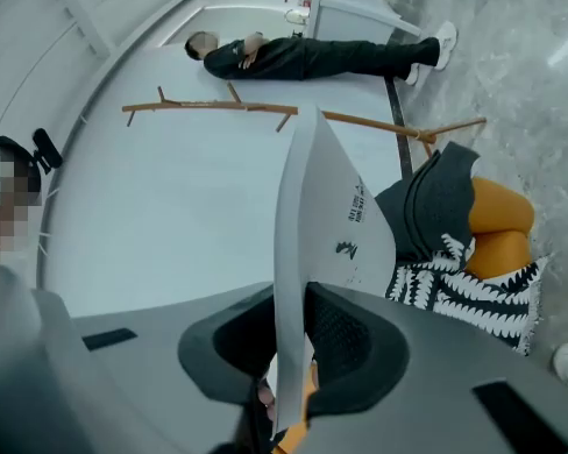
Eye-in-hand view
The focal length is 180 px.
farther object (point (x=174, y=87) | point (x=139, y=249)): point (x=174, y=87)
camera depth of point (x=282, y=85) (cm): 97
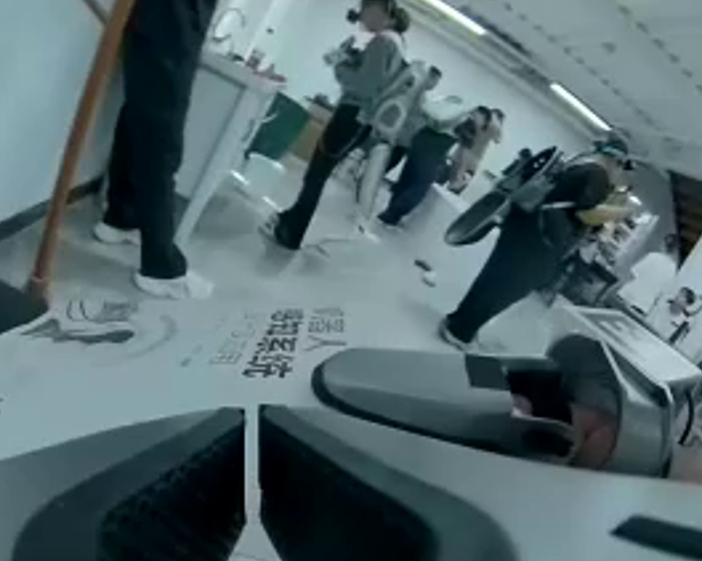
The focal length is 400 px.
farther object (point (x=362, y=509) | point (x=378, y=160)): point (x=378, y=160)
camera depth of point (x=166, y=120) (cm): 109
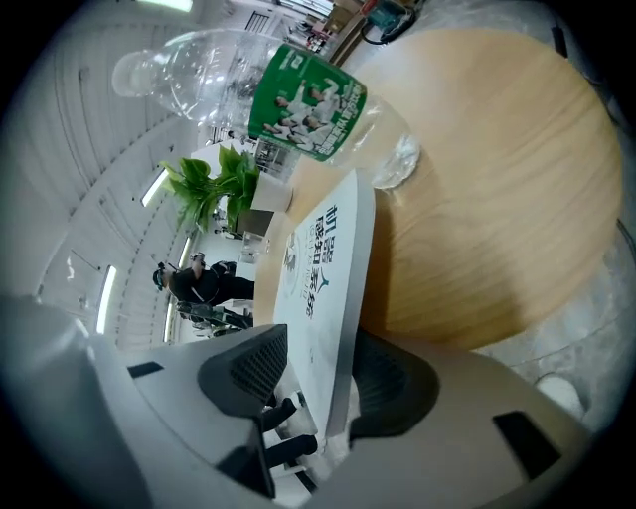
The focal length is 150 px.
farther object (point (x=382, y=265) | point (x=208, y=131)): point (x=208, y=131)
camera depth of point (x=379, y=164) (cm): 9
